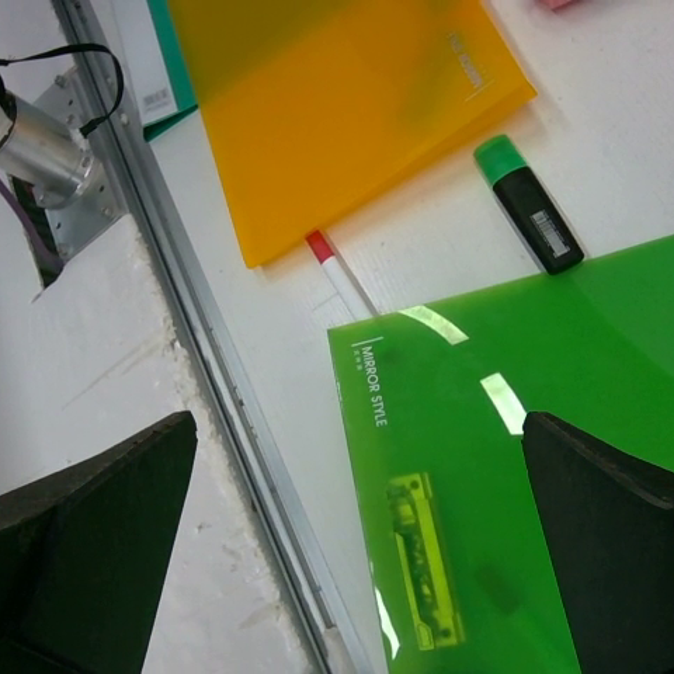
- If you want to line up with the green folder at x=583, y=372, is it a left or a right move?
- right
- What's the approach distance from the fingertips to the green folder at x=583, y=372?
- 4.8 in
